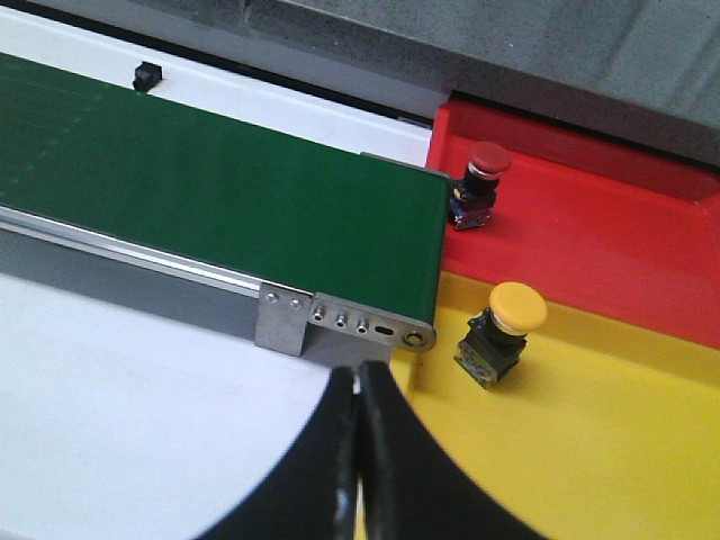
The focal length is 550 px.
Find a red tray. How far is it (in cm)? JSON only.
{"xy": [609, 225], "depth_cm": 55.2}
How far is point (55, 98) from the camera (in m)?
0.420
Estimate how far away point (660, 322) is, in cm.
43.1
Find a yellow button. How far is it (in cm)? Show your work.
Pixel: (519, 306)
Edges: (510, 281), (526, 332)
Size in the image = sqrt((526 - 510)**2 + (332 - 281)**2) = 53 px
True size ~ 3.7 cm
Depth = focal length * true size / size in the image = 550 * 3.7 / 53 = 38.4 cm
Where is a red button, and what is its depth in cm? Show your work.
Pixel: (491, 158)
Edges: (470, 148), (508, 167)
Size in the image = sqrt((508 - 470)**2 + (167 - 148)**2) = 42 px
True size ~ 3.6 cm
Depth = focal length * true size / size in the image = 550 * 3.6 / 42 = 47.1 cm
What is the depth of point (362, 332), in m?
0.349
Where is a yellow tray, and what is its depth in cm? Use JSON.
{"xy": [593, 441], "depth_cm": 38.6}
